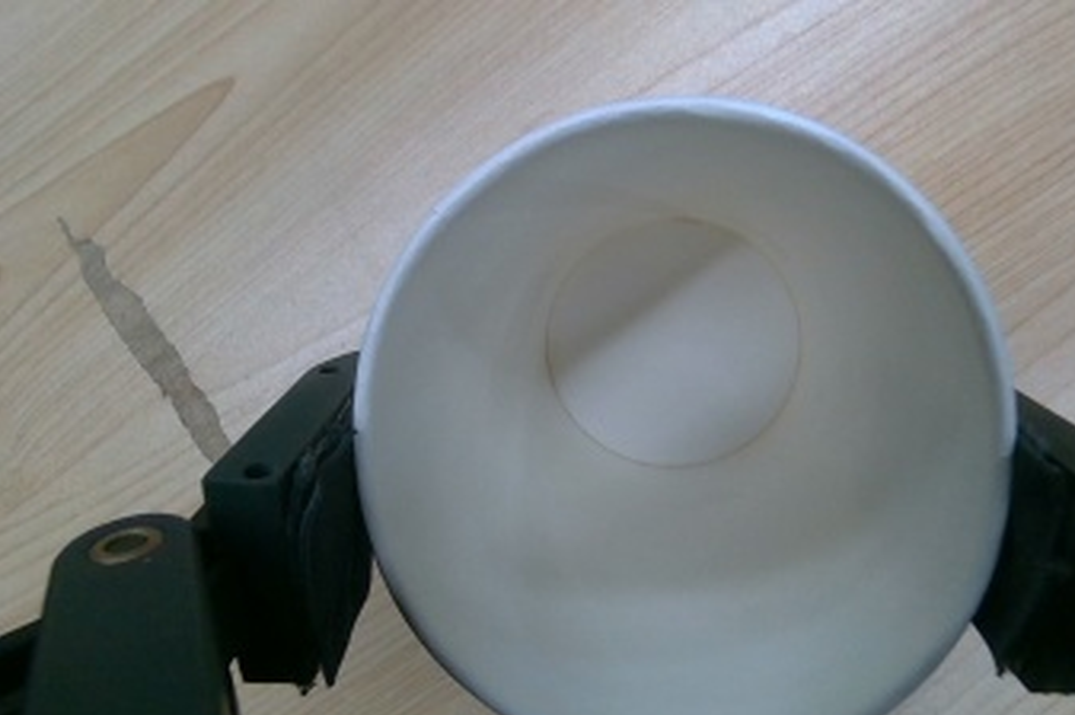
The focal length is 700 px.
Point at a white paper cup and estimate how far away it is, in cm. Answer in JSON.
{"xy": [687, 394], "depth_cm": 13.7}
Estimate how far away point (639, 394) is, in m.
0.14
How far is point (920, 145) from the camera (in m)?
0.15
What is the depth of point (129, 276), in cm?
16.2
